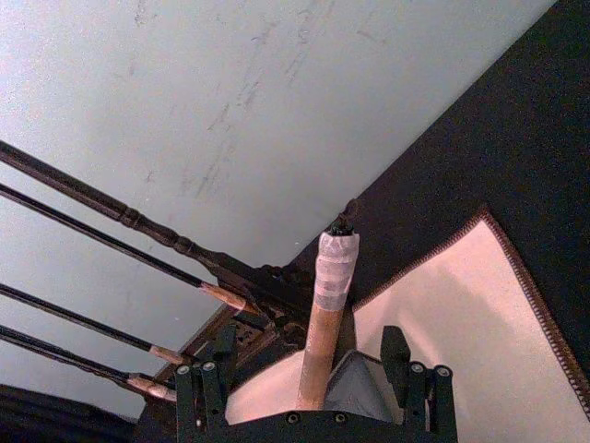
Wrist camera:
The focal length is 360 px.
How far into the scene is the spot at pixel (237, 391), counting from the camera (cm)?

Approx. 45.4 cm.

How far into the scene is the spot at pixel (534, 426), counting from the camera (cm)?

Approx. 16.4 cm.

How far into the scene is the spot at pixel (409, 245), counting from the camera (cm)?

Approx. 30.4 cm.

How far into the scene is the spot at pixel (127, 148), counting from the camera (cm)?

Approx. 41.5 cm.

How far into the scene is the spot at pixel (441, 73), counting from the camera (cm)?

Approx. 33.7 cm.

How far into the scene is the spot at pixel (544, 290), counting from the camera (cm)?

Approx. 19.0 cm.

